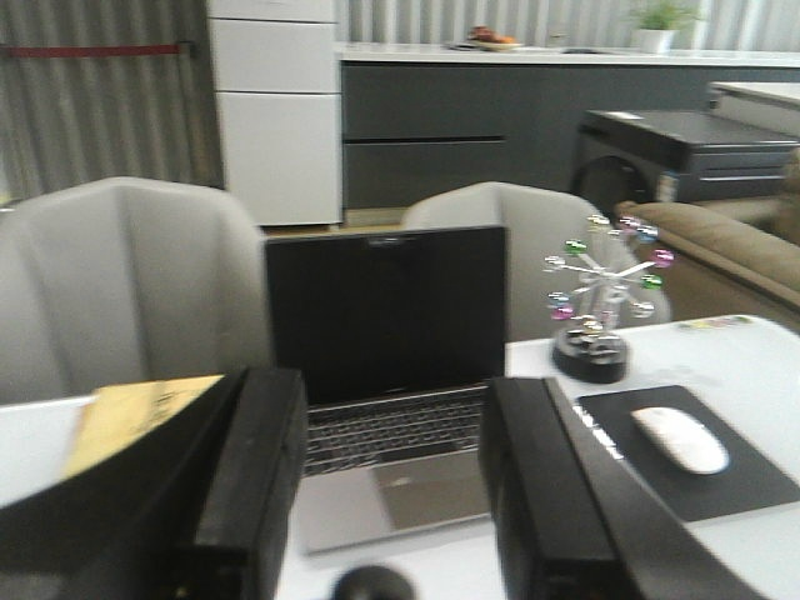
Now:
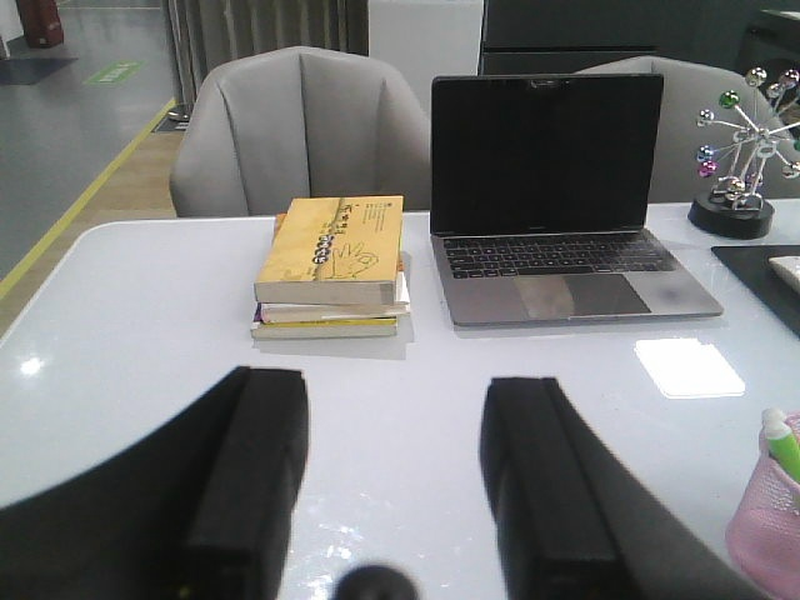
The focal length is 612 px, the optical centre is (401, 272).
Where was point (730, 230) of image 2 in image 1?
[591, 374]
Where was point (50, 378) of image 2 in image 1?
out of view
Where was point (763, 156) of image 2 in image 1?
[614, 301]
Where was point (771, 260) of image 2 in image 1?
[634, 414]
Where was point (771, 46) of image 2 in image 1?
[604, 146]
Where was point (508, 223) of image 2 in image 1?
[363, 388]
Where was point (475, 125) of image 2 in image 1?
[317, 288]
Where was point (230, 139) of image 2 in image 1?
[33, 291]
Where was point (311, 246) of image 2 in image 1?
hidden
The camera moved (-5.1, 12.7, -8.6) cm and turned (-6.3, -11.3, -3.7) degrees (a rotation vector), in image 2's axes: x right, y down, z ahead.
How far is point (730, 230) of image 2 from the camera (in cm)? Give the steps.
Match in image 1: (591, 374)
Lens distortion: small
With the camera's turn undone = (591, 374) rotated by (6.3, 11.3, 3.7) degrees = (725, 328)
Shift in y = 328 − 230 = 98 px
Pixels from centre = 328 − 272 = 56 px
Depth = (focal length × move down − pixels from centre × move ahead) / shift = (612 × 12.7 − 56 × (-8.6)) / 98 = (7772.4 − (-481.6)) / 98 = 8254 / 98 = 84.2 cm
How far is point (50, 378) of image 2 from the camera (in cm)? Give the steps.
Match in image 1: out of view, so can't triangulate
Estimated depth ≈ 59.3 cm
